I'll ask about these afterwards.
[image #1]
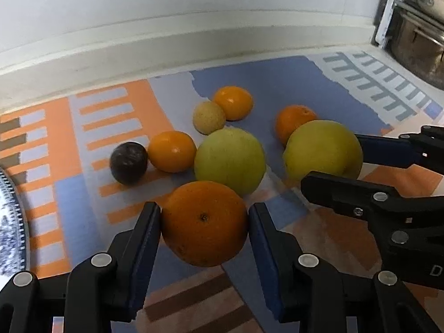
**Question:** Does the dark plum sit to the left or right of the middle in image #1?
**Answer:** left

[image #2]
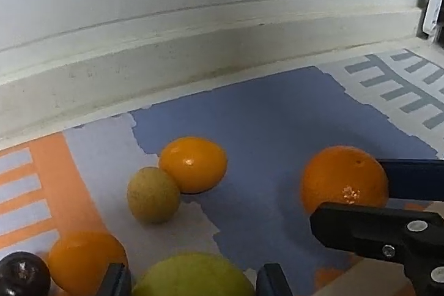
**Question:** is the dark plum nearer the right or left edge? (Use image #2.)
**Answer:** left

